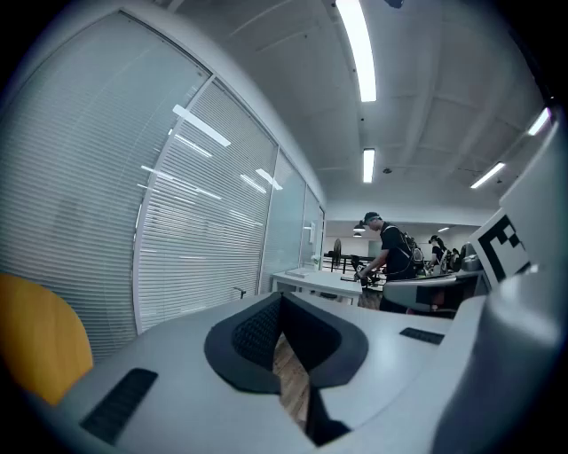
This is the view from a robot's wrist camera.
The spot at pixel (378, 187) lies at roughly 119 inches from the camera.
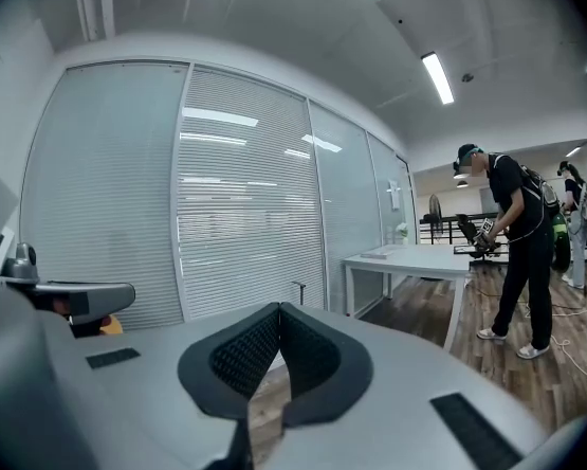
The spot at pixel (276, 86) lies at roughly 39 inches from the camera.
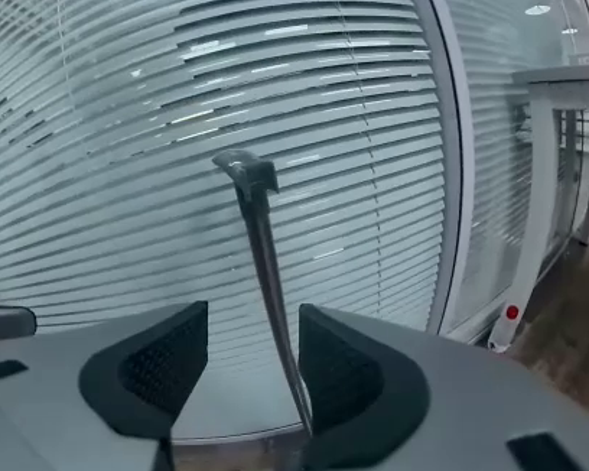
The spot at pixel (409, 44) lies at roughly 8 inches from the camera.
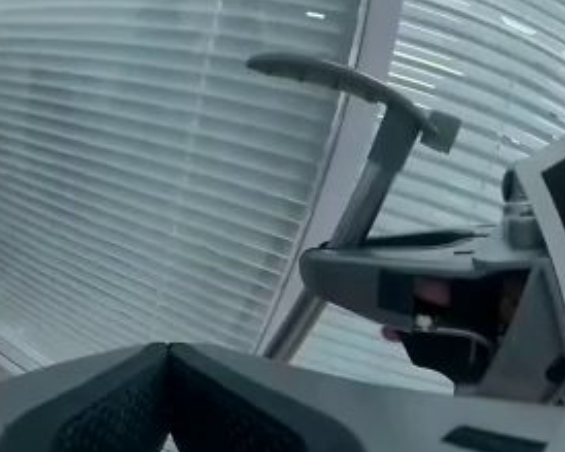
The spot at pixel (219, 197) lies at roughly 14 inches from the camera.
